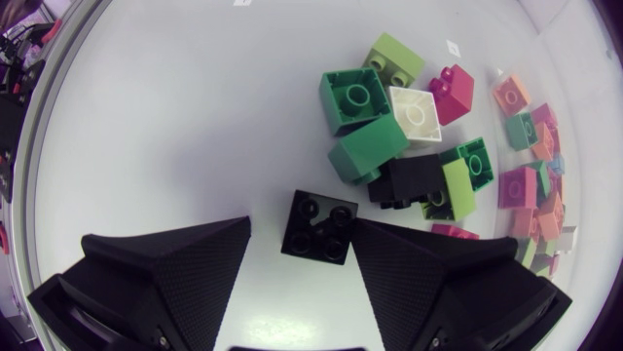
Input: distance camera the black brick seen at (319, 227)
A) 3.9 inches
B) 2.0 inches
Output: A) 3.9 inches
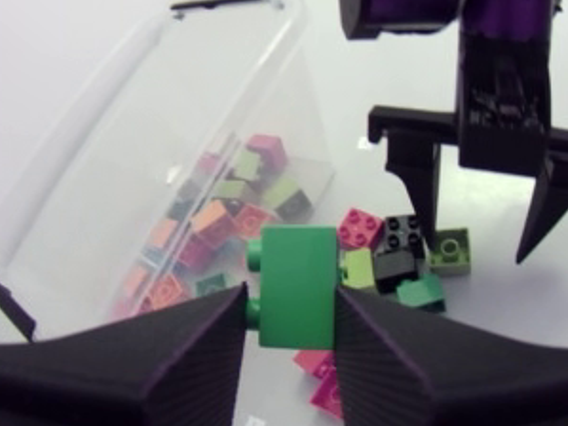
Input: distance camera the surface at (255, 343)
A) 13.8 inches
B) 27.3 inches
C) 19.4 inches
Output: A) 13.8 inches
